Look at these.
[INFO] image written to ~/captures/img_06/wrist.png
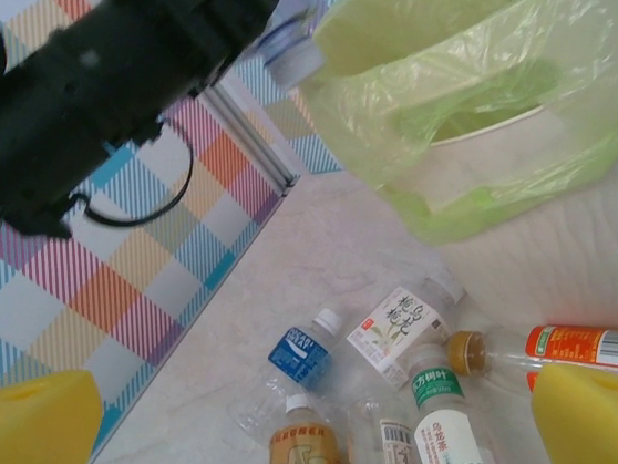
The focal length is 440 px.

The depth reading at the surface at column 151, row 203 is 31.1 in.
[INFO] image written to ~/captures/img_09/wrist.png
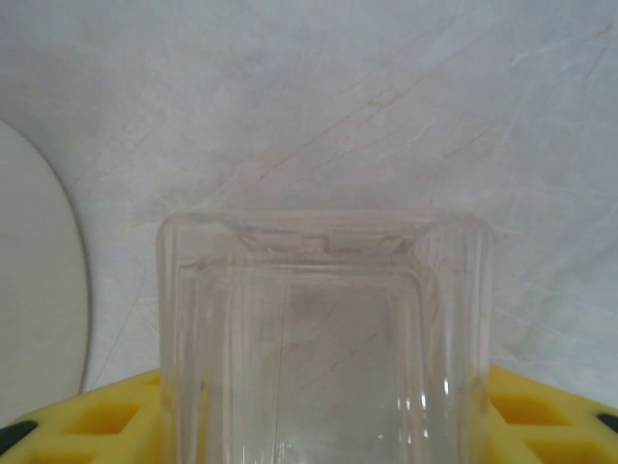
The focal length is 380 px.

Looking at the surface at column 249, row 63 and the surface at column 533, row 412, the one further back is the surface at column 249, row 63.
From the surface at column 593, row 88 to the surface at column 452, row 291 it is 3.1 in.
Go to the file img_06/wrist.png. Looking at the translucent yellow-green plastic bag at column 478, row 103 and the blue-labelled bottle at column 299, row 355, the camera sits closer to the translucent yellow-green plastic bag.
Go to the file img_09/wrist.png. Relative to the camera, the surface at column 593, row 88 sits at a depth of 4.7 in.
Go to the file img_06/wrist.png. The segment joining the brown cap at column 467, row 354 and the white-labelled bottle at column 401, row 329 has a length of 2.7 in.
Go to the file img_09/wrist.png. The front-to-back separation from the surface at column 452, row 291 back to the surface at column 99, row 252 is 1.3 in.
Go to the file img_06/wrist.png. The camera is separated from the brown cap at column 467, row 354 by 14.9 in.
